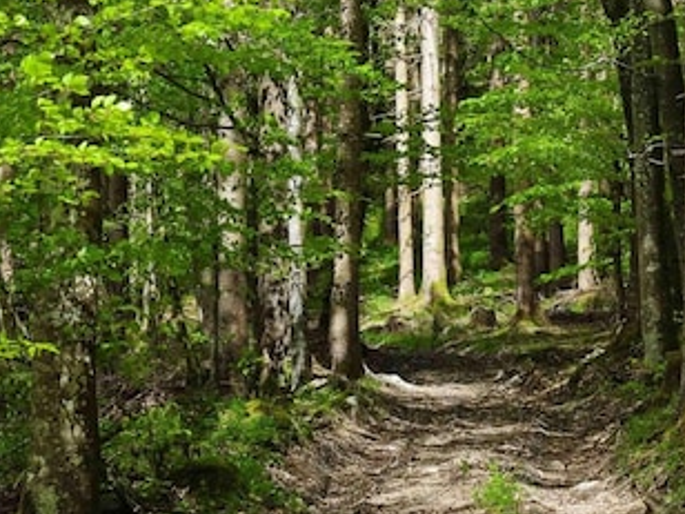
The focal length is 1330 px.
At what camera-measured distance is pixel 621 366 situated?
19.9m

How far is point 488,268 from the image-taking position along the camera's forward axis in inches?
1706

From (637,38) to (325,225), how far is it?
6.56 meters

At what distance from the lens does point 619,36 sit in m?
18.3

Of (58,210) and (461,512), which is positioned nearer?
(58,210)

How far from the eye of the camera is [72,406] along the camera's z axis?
972 centimetres

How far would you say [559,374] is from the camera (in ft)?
74.0

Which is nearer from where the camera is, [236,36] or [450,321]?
[236,36]

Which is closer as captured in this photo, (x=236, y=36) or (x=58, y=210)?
(x=58, y=210)

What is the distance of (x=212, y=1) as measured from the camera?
7155 mm

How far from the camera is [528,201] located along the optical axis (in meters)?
24.2

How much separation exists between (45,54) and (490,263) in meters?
36.6

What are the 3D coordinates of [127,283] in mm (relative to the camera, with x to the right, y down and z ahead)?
(-2382, 293, 15015)

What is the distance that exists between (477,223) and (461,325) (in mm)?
18048

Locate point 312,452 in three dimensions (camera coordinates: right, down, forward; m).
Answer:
(-0.34, 2.25, 15.49)

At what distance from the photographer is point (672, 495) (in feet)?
37.5

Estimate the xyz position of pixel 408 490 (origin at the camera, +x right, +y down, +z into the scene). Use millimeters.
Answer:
(689, 2429, 13940)

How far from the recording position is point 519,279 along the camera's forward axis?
30.5m

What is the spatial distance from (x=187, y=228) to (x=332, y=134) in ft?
41.2

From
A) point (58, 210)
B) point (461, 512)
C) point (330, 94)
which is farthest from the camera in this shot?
point (330, 94)

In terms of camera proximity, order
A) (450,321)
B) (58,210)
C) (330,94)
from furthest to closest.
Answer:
(450,321) > (330,94) > (58,210)

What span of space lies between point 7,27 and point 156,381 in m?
14.4

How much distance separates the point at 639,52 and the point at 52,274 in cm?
1193
